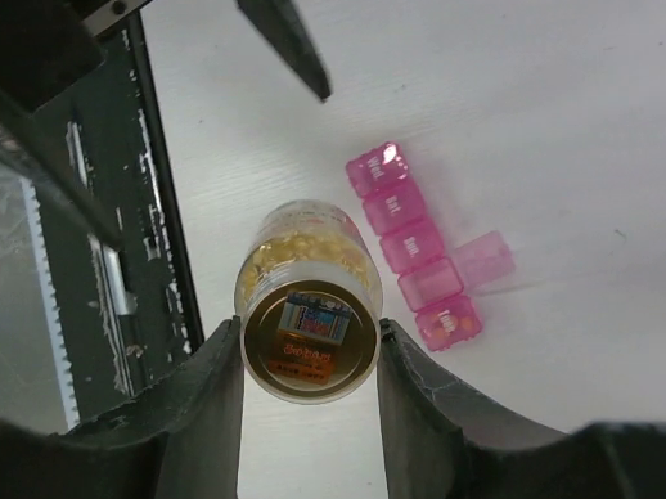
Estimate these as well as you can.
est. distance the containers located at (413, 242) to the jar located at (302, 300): 21.2 cm.
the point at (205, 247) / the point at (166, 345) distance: 8.5 cm.
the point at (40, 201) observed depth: 42.4 cm.
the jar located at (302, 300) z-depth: 13.5 cm.
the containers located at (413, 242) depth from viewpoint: 33.7 cm.
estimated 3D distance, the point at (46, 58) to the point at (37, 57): 0.3 cm.
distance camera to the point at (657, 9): 33.2 cm.
